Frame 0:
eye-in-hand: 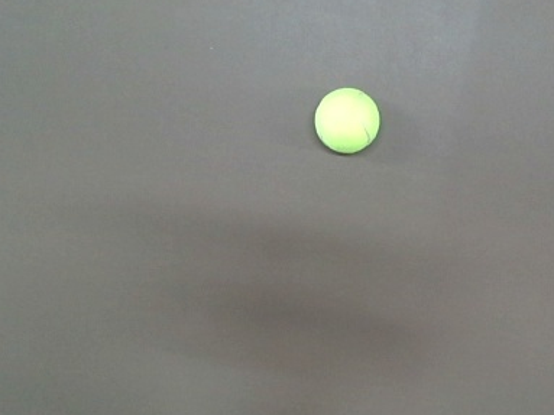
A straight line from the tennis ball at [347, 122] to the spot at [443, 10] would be 0.165 m long.
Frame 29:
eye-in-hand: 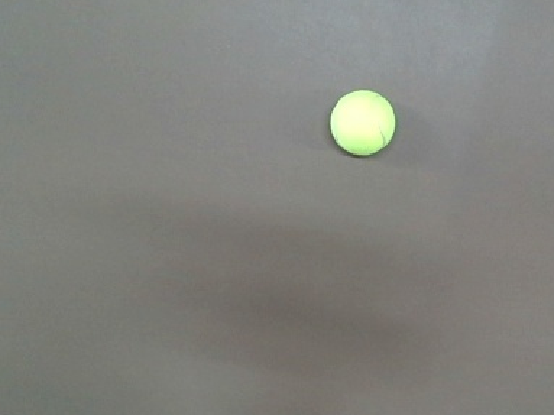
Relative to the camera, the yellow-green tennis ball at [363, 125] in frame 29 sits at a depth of 0.552 m.
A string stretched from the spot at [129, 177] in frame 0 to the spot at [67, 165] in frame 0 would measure 0.069 m.
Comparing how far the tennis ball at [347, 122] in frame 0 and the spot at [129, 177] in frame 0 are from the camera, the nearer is the tennis ball at [347, 122] in frame 0.
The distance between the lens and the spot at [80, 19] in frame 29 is 0.624 m.
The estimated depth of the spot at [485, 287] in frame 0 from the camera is 0.627 m.
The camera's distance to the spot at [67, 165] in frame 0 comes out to 0.655 m.
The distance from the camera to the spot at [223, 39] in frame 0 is 0.611 m.
